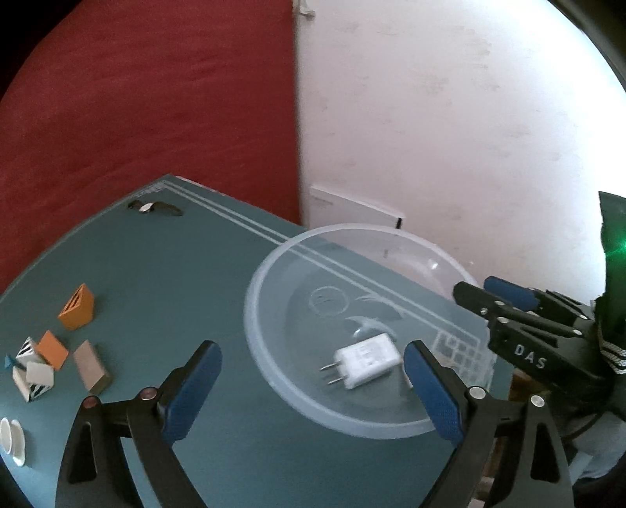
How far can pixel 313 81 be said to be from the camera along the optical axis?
656mm

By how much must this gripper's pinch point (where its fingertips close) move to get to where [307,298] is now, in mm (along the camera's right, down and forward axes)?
(-6, -12, 105)

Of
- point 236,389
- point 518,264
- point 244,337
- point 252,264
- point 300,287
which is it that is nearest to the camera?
point 236,389

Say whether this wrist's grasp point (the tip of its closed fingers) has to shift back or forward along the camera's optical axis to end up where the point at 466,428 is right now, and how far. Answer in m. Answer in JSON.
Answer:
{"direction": "back", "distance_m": 0.080}

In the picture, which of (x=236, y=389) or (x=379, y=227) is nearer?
(x=236, y=389)

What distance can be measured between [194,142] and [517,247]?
0.974 meters

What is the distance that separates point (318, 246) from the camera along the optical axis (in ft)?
0.877

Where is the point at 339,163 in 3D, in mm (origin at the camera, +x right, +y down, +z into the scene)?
(94, -405, 811)

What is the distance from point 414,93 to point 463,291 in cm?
64.7

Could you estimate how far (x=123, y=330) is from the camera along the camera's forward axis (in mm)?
191

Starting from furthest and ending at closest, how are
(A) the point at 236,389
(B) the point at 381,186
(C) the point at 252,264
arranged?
(B) the point at 381,186 > (C) the point at 252,264 > (A) the point at 236,389

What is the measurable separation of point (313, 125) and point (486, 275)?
80.5cm

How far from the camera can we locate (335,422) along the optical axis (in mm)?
124

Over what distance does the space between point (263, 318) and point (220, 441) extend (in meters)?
0.103

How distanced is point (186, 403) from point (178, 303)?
18.2cm

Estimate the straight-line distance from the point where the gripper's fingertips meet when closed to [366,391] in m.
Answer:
0.079

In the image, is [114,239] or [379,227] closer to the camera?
[379,227]

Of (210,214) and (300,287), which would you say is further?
(210,214)

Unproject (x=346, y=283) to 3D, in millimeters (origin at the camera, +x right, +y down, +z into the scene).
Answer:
(34, 9, 253)

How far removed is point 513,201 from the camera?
1.566 feet

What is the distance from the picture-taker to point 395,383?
17.5cm

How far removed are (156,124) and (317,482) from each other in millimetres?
711

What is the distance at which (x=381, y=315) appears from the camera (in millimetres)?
225

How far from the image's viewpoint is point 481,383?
5.50 inches

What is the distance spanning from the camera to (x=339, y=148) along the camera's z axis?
0.775 meters

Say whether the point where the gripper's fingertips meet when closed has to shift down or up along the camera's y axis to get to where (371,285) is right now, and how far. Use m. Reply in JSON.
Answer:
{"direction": "up", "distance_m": 0.024}

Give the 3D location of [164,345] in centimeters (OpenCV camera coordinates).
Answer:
(-13.8, 6.5, 18.7)
